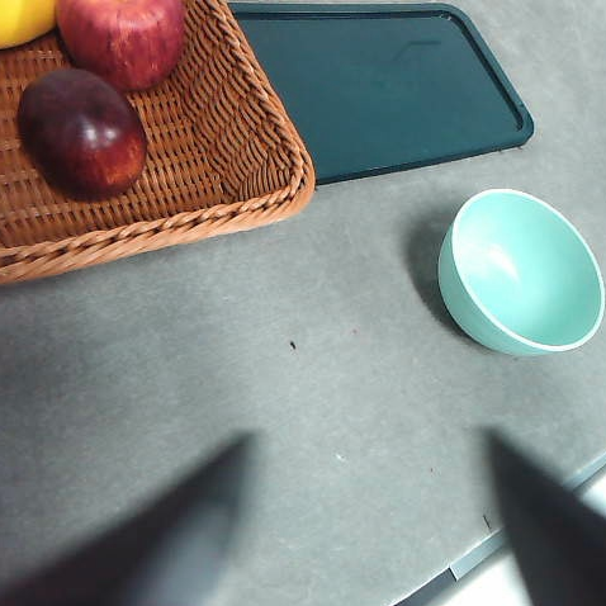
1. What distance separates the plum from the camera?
28.1 centimeters
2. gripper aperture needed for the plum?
5.5 centimeters
